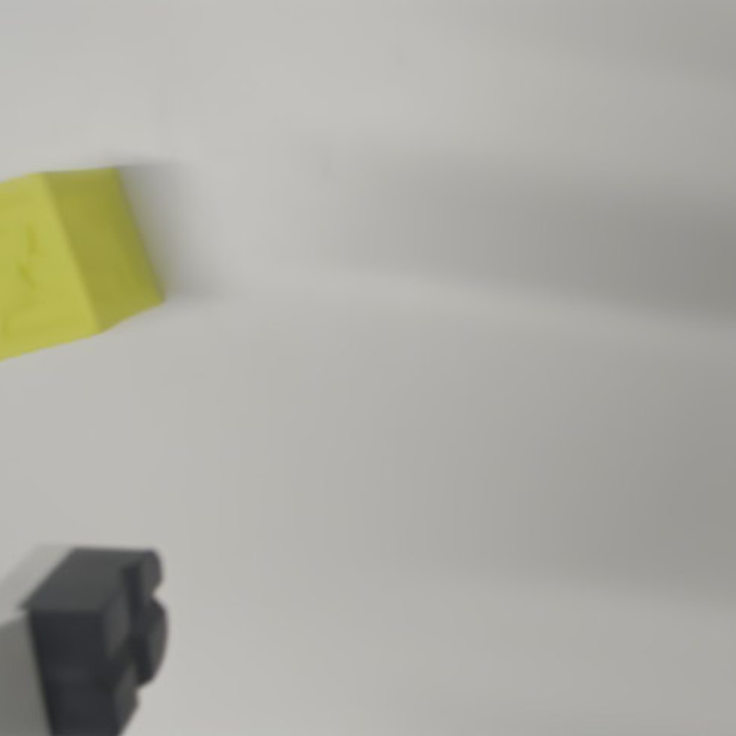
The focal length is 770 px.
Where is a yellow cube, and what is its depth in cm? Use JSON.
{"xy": [62, 272], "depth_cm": 25.1}
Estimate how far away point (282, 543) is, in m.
0.332
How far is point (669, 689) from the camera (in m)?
0.349
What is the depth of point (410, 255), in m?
0.299
